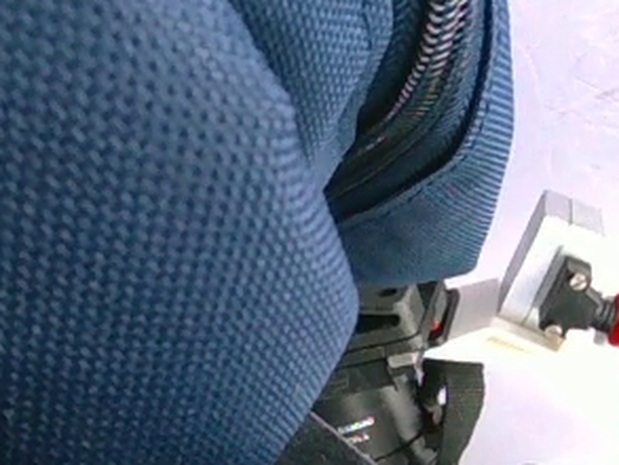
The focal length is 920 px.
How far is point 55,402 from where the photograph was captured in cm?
7.4

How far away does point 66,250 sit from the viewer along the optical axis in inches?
2.68

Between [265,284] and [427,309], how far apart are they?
25.7 centimetres

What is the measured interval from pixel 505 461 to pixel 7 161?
767mm

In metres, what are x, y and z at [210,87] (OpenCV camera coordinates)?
(-0.008, -0.011, 0.068)

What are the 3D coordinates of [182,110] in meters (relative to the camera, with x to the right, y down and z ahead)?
(-0.009, -0.009, 0.067)

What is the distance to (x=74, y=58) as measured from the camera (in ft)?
0.21

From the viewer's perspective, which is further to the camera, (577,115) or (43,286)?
(577,115)

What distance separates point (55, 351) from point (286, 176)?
0.077ft

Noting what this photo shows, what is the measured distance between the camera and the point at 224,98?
69 millimetres

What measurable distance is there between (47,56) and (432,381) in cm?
31.9

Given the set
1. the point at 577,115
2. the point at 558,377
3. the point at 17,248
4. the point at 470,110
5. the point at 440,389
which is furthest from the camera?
the point at 558,377

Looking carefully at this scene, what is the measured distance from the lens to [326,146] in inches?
3.63

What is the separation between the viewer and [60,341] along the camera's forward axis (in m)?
0.07

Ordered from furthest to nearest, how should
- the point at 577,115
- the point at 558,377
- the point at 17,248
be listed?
the point at 558,377, the point at 577,115, the point at 17,248

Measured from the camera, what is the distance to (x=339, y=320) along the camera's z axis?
87 millimetres

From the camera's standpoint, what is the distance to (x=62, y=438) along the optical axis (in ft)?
0.25

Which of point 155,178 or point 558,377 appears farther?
point 558,377

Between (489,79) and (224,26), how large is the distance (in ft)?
0.15

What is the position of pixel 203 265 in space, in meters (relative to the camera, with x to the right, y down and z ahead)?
(-0.009, 0.003, 0.072)

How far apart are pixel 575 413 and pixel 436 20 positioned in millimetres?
684

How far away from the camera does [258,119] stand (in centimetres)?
7.1
